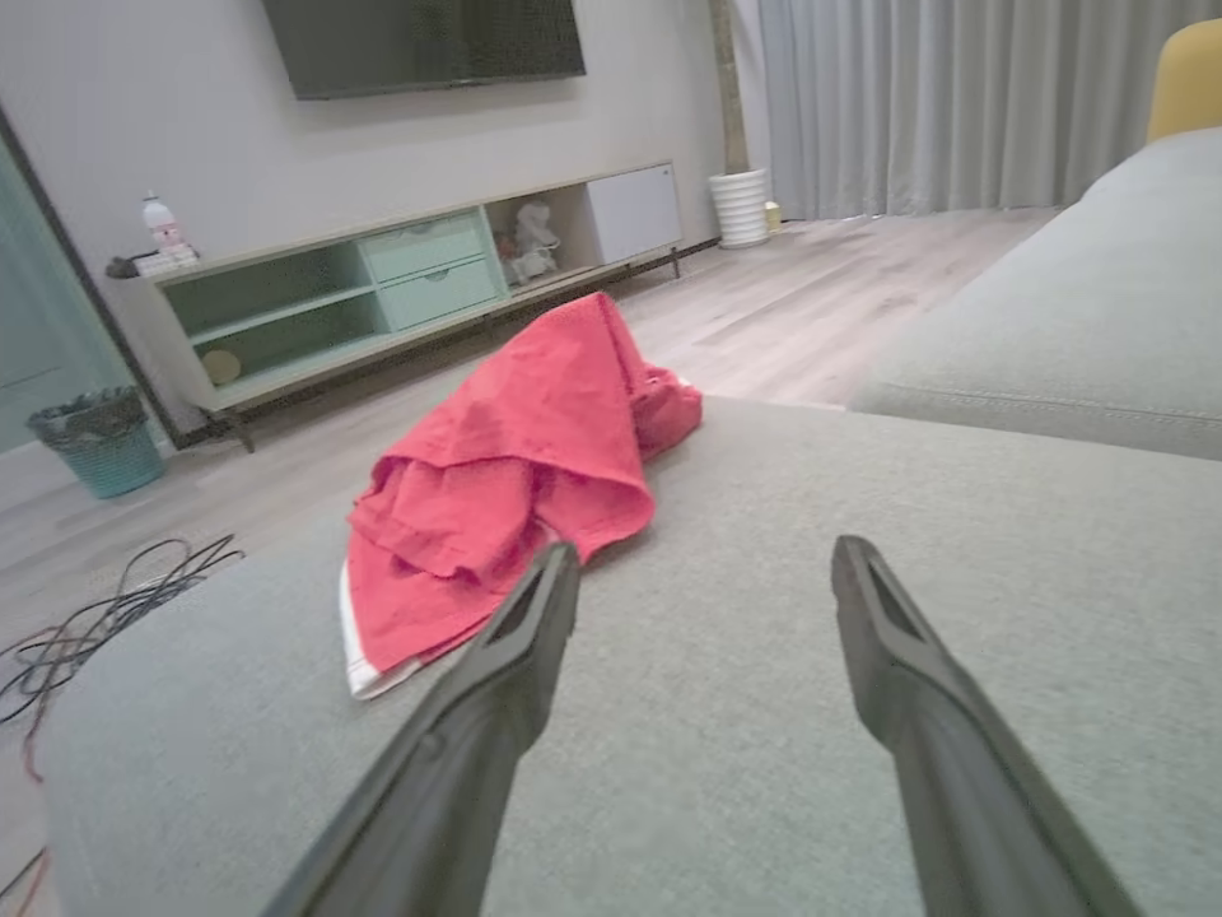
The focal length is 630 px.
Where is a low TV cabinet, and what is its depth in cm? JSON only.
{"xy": [416, 280], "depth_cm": 202.7}
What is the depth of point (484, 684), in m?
0.078
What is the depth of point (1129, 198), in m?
1.016
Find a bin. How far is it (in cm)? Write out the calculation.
Location: (99, 438)
Edges: (78, 396), (115, 495)
Size in pixels = sqrt((115 - 78)^2 + (495 - 396)^2) = 106 px
Actual size ≈ 27.7 cm
Depth = focal length * actual size / size in pixels = 630 * 27.7 / 106 = 164.6 cm
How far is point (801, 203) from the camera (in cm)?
386.7
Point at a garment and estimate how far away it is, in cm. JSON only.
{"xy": [505, 473], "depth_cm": 34.5}
